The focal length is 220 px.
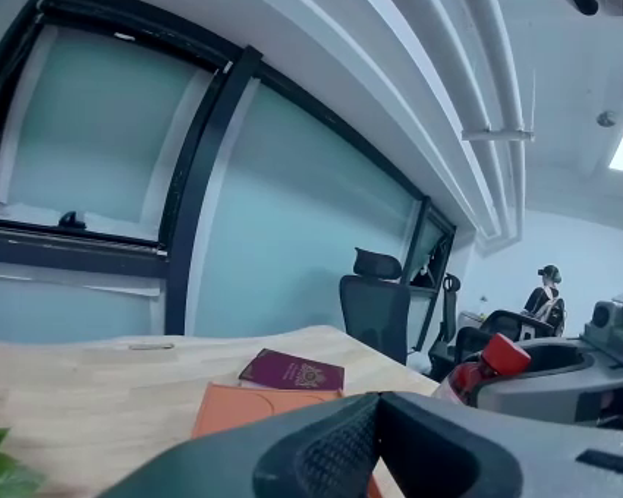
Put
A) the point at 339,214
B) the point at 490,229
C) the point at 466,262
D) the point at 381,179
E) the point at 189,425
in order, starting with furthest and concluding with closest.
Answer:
the point at 490,229
the point at 466,262
the point at 381,179
the point at 339,214
the point at 189,425

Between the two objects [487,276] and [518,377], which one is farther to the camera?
[487,276]

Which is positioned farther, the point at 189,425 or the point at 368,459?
the point at 189,425

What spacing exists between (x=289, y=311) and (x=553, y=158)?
4044 millimetres

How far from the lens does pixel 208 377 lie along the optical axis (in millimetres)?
459

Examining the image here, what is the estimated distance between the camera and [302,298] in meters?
1.322

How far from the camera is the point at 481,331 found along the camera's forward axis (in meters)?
0.693

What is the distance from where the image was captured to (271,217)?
114.0 cm

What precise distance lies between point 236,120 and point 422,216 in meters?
1.638

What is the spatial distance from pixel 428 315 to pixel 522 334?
217.1 centimetres

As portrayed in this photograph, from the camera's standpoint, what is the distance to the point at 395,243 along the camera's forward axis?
5.935 ft

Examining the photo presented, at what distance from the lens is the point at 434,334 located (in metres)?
2.511

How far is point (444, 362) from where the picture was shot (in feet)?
3.281

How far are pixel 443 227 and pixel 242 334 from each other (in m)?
2.294

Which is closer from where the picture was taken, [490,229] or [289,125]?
[289,125]

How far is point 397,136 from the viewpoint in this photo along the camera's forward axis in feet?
3.747

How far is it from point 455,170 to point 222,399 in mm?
2011

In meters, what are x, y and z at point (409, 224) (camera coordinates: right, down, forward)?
(0.885, -0.245, 1.906)

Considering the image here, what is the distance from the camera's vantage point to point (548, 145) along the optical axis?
1842mm

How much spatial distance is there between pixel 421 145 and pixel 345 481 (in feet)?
4.893

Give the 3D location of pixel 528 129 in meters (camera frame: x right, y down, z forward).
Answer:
(1.230, -0.814, 0.879)

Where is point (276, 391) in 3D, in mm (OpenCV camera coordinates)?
(-75, 250, 355)

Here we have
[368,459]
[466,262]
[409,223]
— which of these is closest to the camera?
[368,459]
